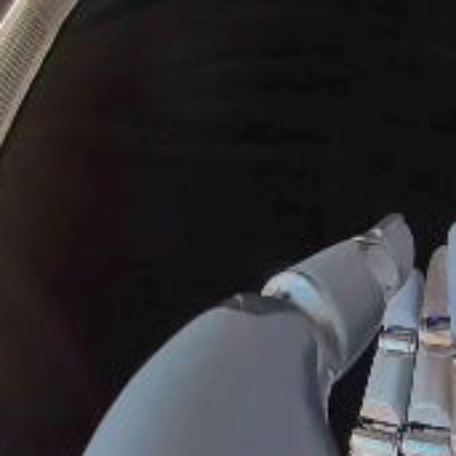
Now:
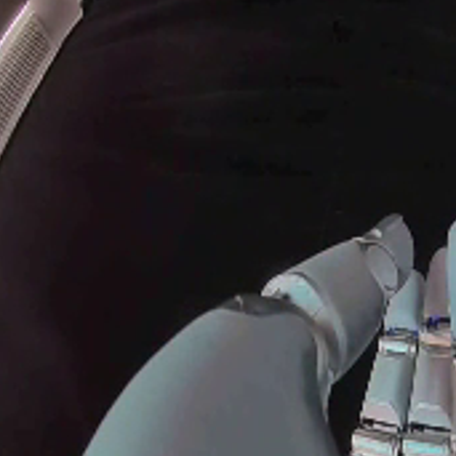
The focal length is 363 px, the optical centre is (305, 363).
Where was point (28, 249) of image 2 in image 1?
[34, 233]
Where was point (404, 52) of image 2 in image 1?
[407, 14]
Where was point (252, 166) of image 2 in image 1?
[258, 134]
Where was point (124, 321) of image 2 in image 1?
[134, 296]
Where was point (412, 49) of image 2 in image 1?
[415, 11]
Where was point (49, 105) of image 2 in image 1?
[49, 90]
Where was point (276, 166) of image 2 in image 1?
[282, 132]
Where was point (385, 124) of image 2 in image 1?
[391, 85]
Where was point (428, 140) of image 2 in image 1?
[435, 100]
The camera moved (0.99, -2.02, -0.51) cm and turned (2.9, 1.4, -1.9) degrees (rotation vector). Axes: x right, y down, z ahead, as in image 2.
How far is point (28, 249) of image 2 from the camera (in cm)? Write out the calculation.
Match in image 1: (34, 233)
Lens distortion: too large to triangulate
Depth ~ 88.4 cm
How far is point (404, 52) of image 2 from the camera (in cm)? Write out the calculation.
Match in image 1: (407, 14)
Lens distortion: too large to triangulate
Depth ~ 77.0 cm
